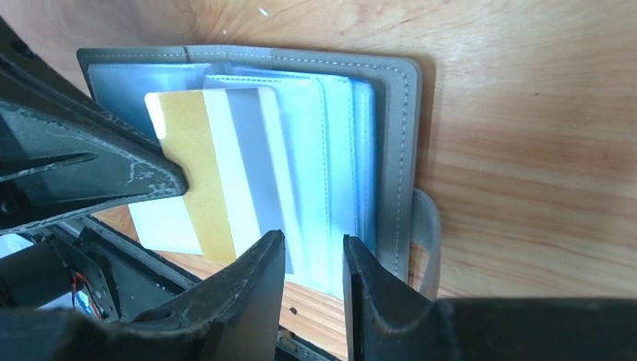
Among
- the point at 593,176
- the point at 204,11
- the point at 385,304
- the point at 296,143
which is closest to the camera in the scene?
the point at 385,304

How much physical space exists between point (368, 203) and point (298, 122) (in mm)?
37

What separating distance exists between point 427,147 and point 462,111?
16mm

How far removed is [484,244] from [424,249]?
2.1cm

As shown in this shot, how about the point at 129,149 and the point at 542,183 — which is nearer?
the point at 542,183

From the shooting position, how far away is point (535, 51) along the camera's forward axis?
0.098 metres

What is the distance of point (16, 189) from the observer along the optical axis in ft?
0.551

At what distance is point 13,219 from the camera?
16.7 cm

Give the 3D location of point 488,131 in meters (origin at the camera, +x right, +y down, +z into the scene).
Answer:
(0.049, -0.014, 0.112)

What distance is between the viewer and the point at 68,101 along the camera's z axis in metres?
0.159

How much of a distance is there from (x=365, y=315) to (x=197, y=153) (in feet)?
0.360

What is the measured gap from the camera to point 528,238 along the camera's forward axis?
115 millimetres

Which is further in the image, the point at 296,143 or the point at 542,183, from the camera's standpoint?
the point at 296,143

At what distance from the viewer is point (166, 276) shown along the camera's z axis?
1.052ft

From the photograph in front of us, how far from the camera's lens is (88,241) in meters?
0.386

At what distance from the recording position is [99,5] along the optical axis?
0.221 meters

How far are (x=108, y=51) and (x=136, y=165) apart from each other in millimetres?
51

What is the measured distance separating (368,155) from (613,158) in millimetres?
66

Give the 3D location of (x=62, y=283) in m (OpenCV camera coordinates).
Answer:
(-0.266, 0.107, 0.411)

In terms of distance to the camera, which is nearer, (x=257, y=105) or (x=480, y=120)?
(x=480, y=120)

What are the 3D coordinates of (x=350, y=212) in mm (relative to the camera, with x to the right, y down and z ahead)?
(12, 11, 142)

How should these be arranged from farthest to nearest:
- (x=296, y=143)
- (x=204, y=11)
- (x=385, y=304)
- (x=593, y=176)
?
(x=204, y=11), (x=296, y=143), (x=593, y=176), (x=385, y=304)

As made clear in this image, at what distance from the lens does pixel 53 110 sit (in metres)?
0.150
